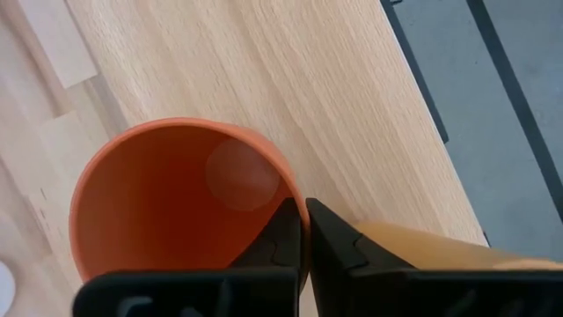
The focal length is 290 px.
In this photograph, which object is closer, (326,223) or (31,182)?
(326,223)

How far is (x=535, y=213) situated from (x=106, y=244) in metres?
1.871

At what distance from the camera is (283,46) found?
0.667ft

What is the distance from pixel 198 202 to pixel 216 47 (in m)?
0.110

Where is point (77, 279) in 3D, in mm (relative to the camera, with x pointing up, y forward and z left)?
(-137, 328, 234)

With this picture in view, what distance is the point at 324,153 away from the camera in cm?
20.6

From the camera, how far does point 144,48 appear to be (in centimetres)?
19.4

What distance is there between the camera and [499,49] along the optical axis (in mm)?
1393

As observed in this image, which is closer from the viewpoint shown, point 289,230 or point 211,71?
point 289,230

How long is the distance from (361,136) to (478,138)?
148.9 cm

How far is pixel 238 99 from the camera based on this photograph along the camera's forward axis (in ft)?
0.656

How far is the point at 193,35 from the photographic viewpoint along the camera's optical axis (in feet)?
0.647

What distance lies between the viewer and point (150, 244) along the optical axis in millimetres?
123

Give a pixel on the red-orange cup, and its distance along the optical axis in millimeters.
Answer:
(176, 202), 146 millimeters

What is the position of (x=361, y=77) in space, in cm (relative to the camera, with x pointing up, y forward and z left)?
(6.1, 20.9, -6.0)

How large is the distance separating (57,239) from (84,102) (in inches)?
6.34

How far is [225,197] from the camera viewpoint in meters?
0.174

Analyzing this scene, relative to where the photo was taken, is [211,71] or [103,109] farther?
[103,109]

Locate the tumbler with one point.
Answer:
(421, 251)
